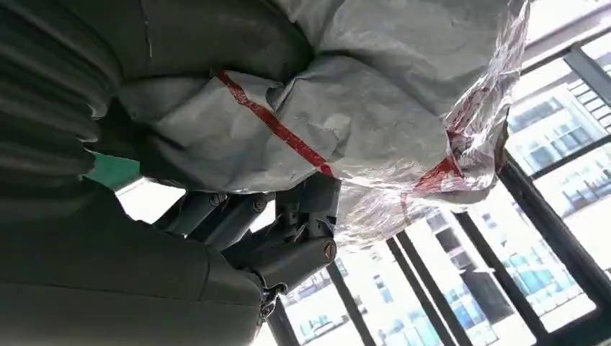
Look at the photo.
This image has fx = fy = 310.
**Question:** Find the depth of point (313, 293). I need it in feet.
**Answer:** 9.8 feet.

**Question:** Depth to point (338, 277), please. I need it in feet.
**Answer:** 9.8 feet.

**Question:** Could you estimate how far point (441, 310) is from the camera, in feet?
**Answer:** 9.1 feet.

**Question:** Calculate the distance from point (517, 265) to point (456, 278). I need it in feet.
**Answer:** 1.7 feet.

